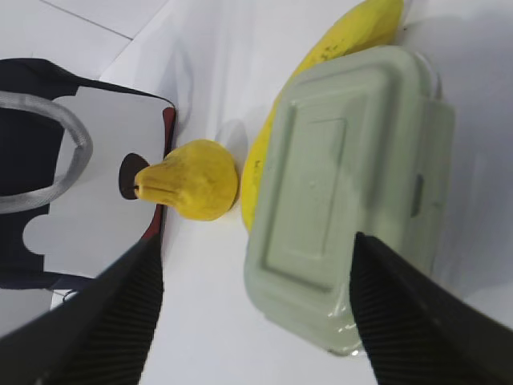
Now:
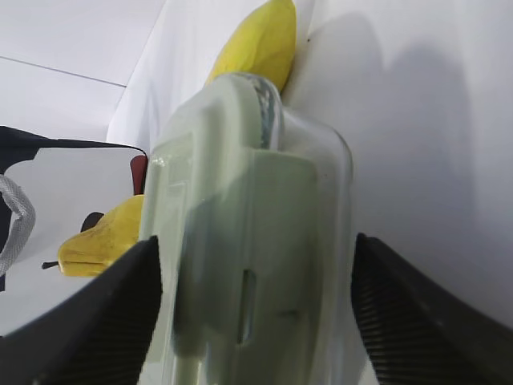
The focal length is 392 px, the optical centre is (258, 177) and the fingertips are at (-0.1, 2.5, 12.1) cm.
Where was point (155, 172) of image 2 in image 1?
[292, 113]
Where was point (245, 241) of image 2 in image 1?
[419, 157]
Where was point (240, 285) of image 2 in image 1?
[414, 183]
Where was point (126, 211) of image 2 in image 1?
[196, 149]
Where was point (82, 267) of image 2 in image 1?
[157, 193]
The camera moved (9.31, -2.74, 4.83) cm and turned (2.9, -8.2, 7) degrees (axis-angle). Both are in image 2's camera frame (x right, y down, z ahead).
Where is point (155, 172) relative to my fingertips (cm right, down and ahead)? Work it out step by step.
In image 1: (292, 113)
Lens distortion: small
Corrected for the turn = (292, 113) rotated by (-2.9, 8.2, -7) degrees = (342, 125)
Shift in x = 342 - 155 = 187 px
Pixels from centre = 342 - 258 = 84 px
Depth = (focal length × move right - pixels from centre × move ahead) / shift = (392 × 9.31 - 84 × 4.83) / 187 = (3649.52 - 405.72) / 187 = 3243.8 / 187 = 17.3 cm
Right of the camera = (x - centre x) × depth / focal length = (155 - 258) × 17.3 / 392 = -4.5 cm
Down from the camera = (y - centre y) × depth / focal length = (172 - 177) × 17.3 / 392 = -0.2 cm
From the fingertips = (right, down, depth) - fingertips = (-4.5, -0.2, 17.3) - (-0.1, 2.5, 12.1) = (-4.4, -2.7, 5.2) cm
Between the fingers? no
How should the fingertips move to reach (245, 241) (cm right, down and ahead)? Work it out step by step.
In image 1: (419, 157)
Lens distortion: small
Corrected for the turn = (419, 157) rotated by (-2.9, 8.2, -7) degrees = (486, 152)
Shift in x = 486 - 245 = 241 px
Pixels from centre = 486 - 258 = 228 px
Depth = (focal length × move right - pixels from centre × move ahead) / shift = (392 × 9.31 - 228 × 4.83) / 241 = (3649.52 - 1101.24) / 241 = 2548.28 / 241 = 10.6 cm
Right of the camera = (x - centre x) × depth / focal length = (245 - 258) × 10.6 / 392 = -0.4 cm
Down from the camera = (y - centre y) × depth / focal length = (241 - 177) × 10.6 / 392 = 1.7 cm
From the fingertips = (right, down, depth) - fingertips = (-0.4, 1.7, 10.6) - (-0.1, 2.5, 12.1) = (-0.3, -0.8, -1.5) cm
Between the fingers? maybe
